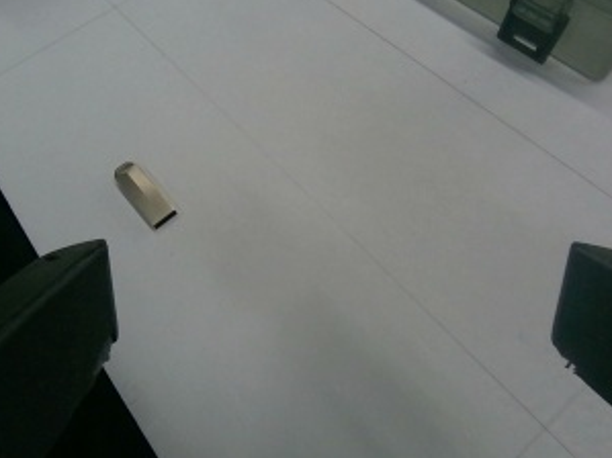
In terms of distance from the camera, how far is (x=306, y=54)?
0.237 m

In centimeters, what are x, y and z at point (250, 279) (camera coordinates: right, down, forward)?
(-2.3, 2.1, 18.3)

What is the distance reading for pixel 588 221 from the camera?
184 millimetres

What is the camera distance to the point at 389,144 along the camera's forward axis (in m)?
0.207

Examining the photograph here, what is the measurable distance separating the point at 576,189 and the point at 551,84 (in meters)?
0.058

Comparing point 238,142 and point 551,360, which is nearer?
point 551,360

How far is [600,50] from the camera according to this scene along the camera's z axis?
199mm

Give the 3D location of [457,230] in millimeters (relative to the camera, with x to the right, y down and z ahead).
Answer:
(63, 0, 186)

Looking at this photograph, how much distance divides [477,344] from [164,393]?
118 millimetres

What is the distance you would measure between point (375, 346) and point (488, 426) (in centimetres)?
4.6

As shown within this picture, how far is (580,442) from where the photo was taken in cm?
15.0

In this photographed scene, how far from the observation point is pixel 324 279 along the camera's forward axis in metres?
0.181

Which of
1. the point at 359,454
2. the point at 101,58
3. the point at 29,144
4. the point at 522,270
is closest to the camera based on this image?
the point at 359,454

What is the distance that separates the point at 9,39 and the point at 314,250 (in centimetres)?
23.0

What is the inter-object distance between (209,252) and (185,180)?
4.0 centimetres

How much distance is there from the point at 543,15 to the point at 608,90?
49mm

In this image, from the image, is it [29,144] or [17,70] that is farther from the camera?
[17,70]

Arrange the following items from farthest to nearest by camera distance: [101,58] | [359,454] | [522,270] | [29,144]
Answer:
[101,58] > [29,144] > [522,270] > [359,454]

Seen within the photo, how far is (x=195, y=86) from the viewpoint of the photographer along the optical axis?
0.762ft

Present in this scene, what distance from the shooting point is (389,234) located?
0.188 m

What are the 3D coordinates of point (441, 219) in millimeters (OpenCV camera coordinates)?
(57, -4, 189)

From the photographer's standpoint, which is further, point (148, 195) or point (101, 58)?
point (101, 58)

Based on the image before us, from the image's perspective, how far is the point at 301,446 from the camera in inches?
6.08
